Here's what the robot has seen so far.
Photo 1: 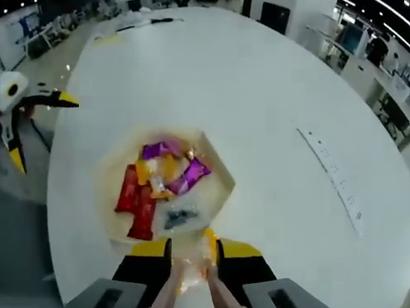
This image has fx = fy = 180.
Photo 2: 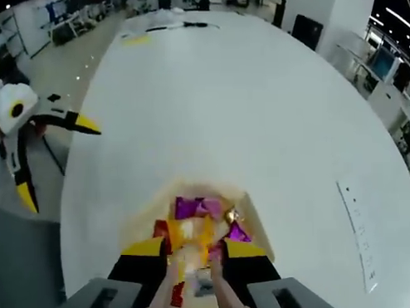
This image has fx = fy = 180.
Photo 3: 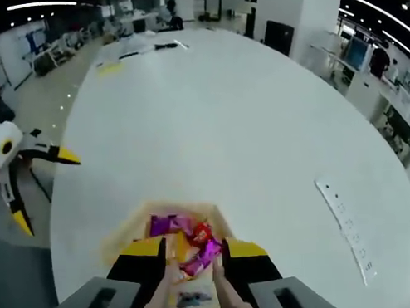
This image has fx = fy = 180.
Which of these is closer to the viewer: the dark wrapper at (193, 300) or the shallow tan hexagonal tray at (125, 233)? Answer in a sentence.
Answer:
It looks like the dark wrapper is nearer.
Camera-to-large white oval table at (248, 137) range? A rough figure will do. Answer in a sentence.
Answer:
It's 17 in away.
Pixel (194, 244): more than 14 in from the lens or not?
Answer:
Nope
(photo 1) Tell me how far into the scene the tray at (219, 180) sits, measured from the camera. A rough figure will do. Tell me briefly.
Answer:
About 11 in.
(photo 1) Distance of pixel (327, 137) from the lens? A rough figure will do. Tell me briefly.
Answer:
Roughly 15 in.
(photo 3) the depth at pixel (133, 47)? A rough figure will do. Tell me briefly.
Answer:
About 36 in.
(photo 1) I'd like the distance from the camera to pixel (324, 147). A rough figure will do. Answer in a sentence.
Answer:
I'd say 14 in.
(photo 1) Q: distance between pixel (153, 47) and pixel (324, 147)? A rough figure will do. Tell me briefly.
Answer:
Around 27 in, point to point.
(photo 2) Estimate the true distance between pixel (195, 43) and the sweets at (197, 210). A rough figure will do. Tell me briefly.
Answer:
Looks like 28 in.
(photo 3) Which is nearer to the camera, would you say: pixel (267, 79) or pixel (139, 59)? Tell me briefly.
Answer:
Should be pixel (267, 79).
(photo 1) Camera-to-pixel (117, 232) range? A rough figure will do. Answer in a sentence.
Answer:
Its depth is about 9 in.
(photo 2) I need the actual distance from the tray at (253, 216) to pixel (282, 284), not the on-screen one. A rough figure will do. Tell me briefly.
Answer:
Close to 8 in.
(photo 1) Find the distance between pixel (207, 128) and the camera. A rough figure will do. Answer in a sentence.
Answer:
Pixel (207, 128) sits about 14 in away.
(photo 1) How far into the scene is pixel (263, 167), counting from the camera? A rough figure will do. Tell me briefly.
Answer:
Approximately 12 in.
